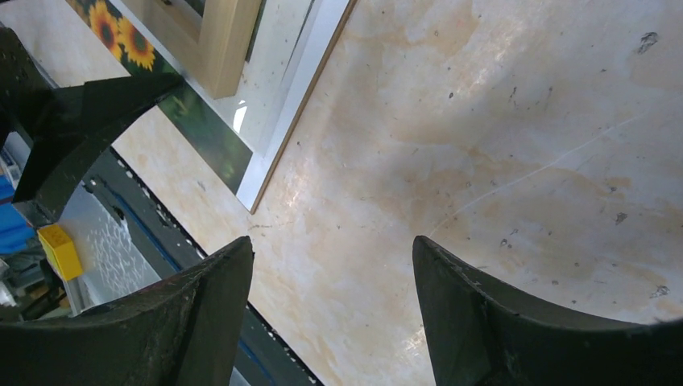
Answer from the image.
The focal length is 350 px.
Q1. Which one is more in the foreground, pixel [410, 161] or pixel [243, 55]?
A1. Pixel [410, 161]

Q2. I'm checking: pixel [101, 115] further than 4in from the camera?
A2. Yes

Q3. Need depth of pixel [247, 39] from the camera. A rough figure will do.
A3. 7in

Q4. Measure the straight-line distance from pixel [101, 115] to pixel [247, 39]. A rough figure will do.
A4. 4in

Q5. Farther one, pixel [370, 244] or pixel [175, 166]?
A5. Pixel [175, 166]

